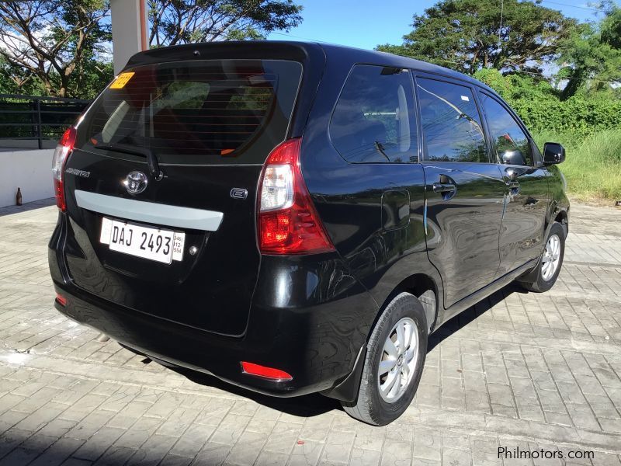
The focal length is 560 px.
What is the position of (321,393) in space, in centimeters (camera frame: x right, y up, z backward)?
(5, -73, -255)

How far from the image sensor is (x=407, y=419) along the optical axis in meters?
2.99

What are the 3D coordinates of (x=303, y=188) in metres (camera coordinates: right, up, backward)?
(-0.03, 0.18, -2.20)

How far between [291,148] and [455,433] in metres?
1.71

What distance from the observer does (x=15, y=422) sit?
9.26 ft

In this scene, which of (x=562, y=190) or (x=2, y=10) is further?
(x=2, y=10)

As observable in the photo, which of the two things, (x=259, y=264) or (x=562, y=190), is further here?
(x=562, y=190)

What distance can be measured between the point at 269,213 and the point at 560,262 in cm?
429

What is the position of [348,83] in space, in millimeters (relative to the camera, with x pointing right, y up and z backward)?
(173, 686, -2553)

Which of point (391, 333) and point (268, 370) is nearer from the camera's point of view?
point (268, 370)

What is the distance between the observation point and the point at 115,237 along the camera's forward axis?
8.48ft

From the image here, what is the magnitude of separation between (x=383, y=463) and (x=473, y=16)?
44.1 metres

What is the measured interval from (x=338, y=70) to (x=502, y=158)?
1922 millimetres

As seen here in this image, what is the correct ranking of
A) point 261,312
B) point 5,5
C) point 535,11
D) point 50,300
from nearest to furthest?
1. point 261,312
2. point 50,300
3. point 5,5
4. point 535,11

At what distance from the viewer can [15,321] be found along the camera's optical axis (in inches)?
162

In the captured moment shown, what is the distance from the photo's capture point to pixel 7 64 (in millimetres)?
29375

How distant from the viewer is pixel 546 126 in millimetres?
17625

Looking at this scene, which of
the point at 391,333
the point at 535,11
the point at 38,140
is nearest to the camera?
the point at 391,333

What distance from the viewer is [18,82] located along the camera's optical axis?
3003 cm

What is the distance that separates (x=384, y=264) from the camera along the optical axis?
8.24 ft

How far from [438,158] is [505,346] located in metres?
1.68

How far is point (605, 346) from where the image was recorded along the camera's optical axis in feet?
13.4

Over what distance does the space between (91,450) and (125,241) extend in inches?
39.7
